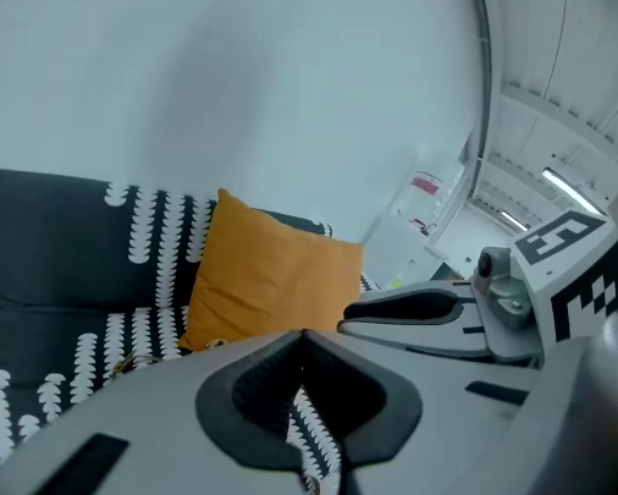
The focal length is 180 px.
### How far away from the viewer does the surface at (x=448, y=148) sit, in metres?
Roughly 1.427 m from the viewpoint.

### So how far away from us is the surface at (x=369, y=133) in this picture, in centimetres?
Looks like 70.8 cm.

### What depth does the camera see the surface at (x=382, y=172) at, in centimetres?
94.6 cm or so.

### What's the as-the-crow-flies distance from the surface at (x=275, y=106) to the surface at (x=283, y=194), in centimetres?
Straight line: 28.7 cm.

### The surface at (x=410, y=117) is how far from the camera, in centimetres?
81.1 cm from the camera.

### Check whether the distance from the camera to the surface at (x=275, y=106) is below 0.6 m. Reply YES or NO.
YES

